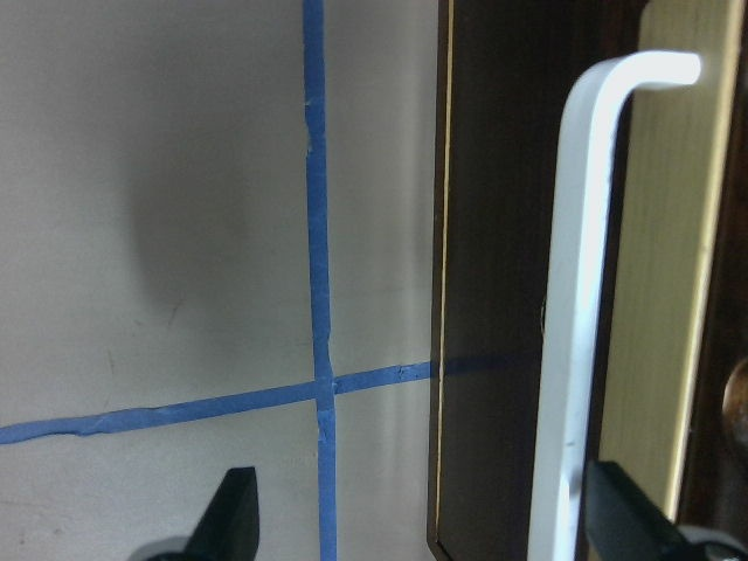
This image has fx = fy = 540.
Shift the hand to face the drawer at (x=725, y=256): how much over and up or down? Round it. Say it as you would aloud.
seven centimetres right / seven centimetres up

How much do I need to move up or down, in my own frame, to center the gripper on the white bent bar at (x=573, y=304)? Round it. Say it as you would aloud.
five centimetres up

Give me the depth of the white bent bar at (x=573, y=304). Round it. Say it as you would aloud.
fourteen centimetres

